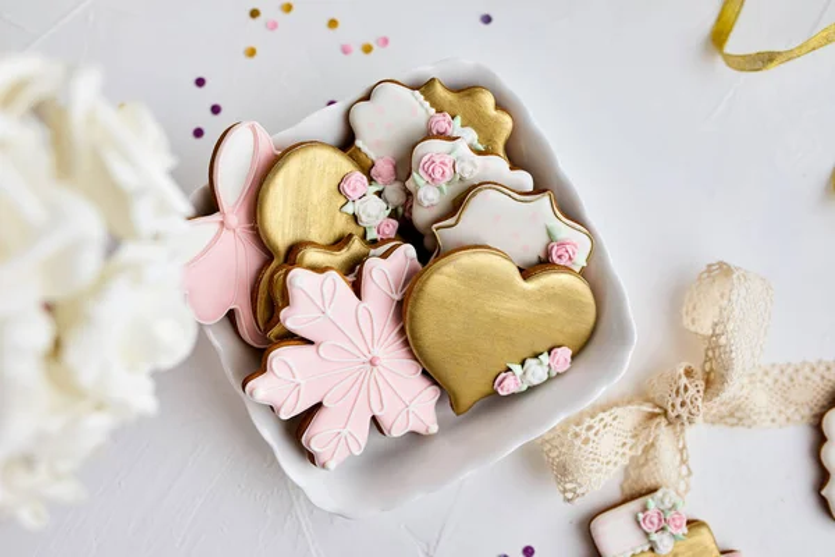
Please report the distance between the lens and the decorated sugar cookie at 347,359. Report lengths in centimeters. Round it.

About 51 cm

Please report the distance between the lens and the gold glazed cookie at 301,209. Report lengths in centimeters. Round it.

About 51 cm

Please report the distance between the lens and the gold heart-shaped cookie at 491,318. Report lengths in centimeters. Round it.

About 50 cm

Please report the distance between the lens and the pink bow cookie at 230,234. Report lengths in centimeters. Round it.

About 50 cm

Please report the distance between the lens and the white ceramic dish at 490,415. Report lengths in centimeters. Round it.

About 52 cm

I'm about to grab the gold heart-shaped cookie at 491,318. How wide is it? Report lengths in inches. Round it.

About 3 in

